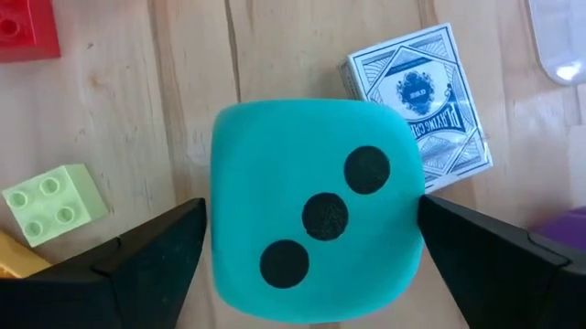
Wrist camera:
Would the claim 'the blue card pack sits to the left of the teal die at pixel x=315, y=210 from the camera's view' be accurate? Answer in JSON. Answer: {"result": "no"}
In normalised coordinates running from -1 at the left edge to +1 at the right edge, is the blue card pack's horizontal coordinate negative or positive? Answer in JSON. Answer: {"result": "positive"}
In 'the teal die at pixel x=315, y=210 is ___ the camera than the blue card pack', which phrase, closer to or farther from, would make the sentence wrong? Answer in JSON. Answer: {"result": "farther from"}
